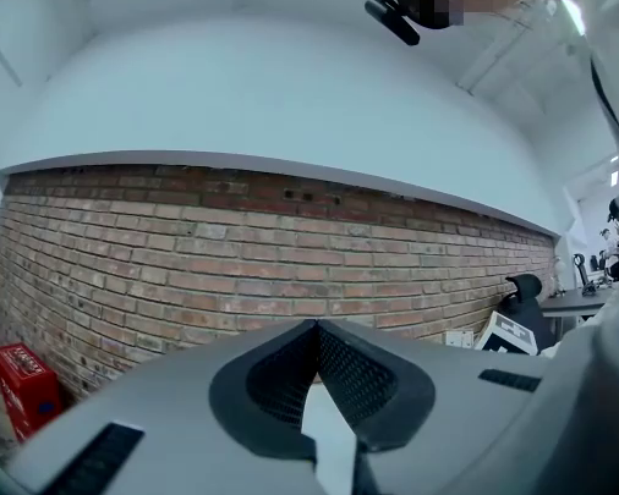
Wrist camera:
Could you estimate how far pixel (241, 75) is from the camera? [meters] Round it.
About 0.62 m from the camera.

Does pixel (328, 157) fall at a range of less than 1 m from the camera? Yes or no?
yes

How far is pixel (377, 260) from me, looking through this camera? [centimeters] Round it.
73 cm or so.

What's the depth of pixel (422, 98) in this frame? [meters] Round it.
Maybe 0.86 m.

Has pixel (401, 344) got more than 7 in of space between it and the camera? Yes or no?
no

